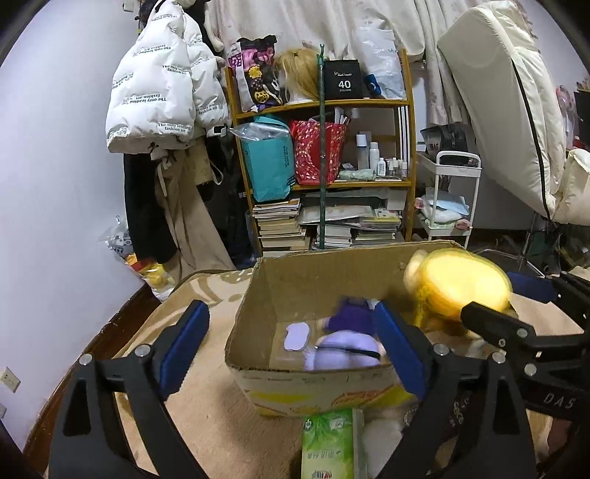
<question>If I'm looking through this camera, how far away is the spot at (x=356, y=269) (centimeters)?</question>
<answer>25.5</answer>
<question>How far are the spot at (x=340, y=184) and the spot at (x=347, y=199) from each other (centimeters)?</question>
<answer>11.8</answer>
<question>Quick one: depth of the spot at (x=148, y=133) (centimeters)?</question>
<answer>47.2</answer>
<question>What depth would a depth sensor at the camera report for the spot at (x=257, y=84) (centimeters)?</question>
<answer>70.2</answer>
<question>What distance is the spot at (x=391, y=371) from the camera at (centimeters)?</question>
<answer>12.4</answer>
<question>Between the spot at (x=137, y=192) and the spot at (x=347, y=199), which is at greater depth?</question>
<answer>spot at (x=347, y=199)</answer>
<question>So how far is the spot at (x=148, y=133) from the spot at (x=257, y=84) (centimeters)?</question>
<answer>45.5</answer>
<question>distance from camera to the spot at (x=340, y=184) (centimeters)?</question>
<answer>84.7</answer>
